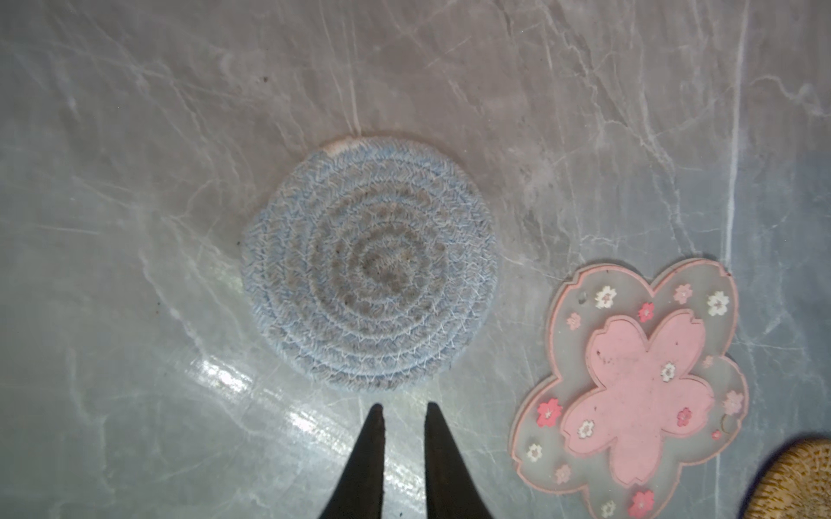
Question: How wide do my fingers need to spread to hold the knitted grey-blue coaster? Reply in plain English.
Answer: From the image, the width of the knitted grey-blue coaster is estimated at 10.5 cm.

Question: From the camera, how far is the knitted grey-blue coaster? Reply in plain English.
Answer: Looking through the camera, the knitted grey-blue coaster is about 12.6 cm away.

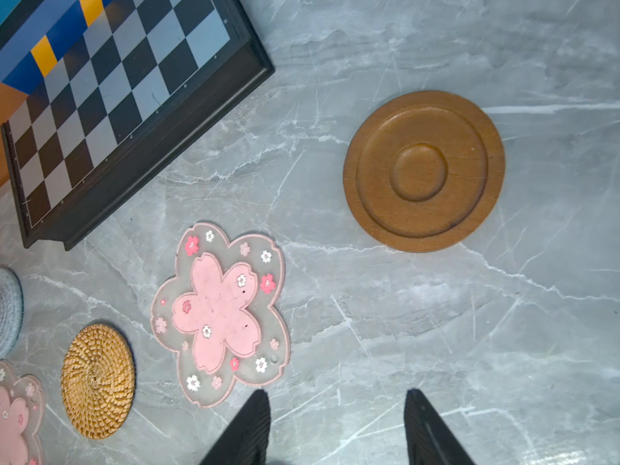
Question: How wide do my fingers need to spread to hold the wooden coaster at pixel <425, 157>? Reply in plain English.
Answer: From the image, the width of the wooden coaster at pixel <425, 157> is estimated at 10.9 cm.

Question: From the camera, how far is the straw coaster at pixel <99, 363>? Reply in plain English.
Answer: Looking through the camera, the straw coaster at pixel <99, 363> is about 29.4 cm away.

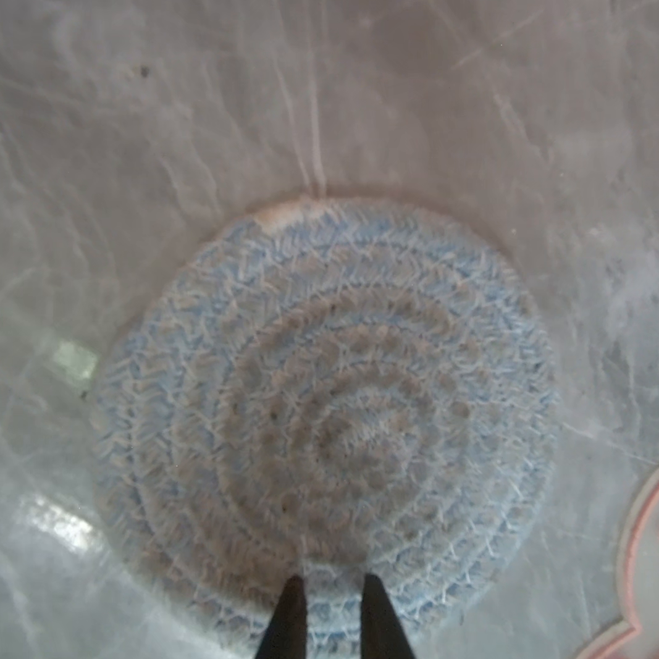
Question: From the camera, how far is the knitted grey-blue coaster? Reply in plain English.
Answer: Looking through the camera, the knitted grey-blue coaster is about 9.5 cm away.

